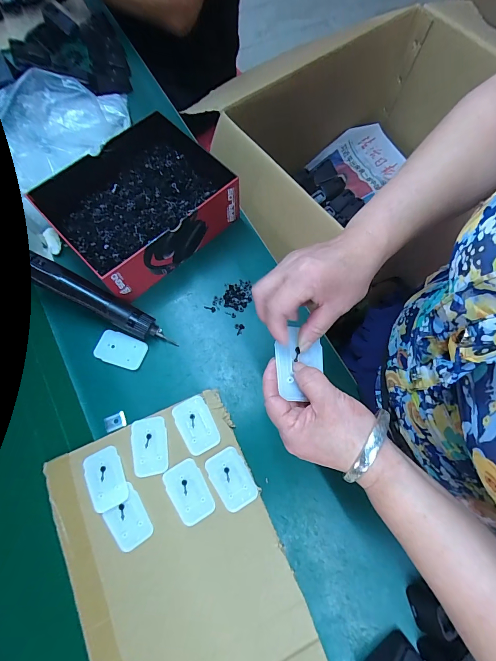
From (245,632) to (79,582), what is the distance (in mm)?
195

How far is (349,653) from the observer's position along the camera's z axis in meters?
0.365

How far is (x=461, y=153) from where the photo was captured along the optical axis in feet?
0.903

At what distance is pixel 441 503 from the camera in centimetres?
23.2

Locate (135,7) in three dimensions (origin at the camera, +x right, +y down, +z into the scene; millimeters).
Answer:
(-236, -678, 685)

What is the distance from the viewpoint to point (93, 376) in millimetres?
456

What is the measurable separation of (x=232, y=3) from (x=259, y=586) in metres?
1.121

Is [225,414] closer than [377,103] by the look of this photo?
Yes

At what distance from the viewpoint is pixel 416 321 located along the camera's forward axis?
329 mm

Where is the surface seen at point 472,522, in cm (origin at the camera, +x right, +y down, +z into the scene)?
(16.0, 13.6, 23.1)

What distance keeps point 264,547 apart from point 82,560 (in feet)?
0.692

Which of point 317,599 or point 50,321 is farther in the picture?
point 50,321

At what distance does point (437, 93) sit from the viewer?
2.681ft

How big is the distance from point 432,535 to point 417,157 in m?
0.309

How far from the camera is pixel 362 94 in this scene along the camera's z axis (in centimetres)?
72.9

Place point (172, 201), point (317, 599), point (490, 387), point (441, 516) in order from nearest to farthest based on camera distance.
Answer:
point (490, 387) → point (441, 516) → point (317, 599) → point (172, 201)

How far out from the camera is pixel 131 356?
0.466m

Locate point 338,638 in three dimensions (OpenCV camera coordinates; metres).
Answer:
(0.101, 0.346, 0.367)

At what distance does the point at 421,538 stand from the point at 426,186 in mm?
274

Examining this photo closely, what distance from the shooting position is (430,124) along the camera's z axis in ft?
2.937

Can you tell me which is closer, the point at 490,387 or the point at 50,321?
the point at 490,387

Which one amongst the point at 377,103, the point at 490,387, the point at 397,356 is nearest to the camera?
the point at 490,387

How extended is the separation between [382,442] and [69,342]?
0.425 m
